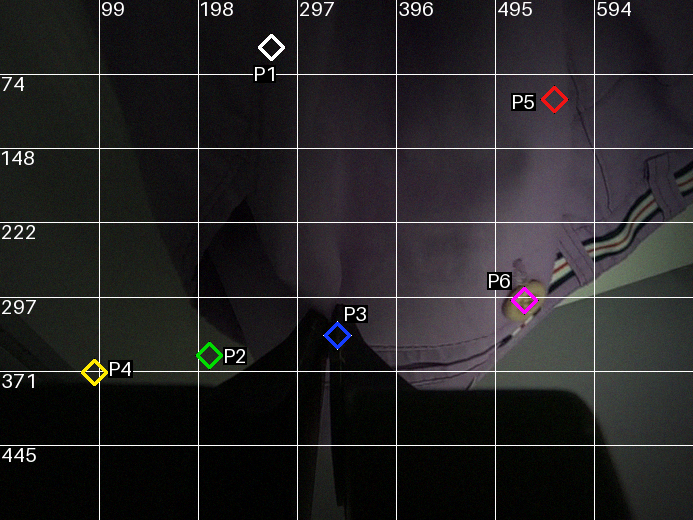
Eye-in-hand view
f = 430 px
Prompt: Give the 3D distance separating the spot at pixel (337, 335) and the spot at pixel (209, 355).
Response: 0.145 m.

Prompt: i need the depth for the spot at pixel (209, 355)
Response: 0.232 m.

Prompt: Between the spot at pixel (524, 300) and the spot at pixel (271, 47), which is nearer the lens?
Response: The spot at pixel (271, 47).

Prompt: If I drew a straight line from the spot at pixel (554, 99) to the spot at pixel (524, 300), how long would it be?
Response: 0.068 m.

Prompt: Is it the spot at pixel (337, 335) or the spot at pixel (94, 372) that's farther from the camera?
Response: The spot at pixel (94, 372).

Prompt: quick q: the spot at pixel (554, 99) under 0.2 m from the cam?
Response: Yes.

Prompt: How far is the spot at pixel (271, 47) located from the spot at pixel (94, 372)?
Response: 0.195 m.

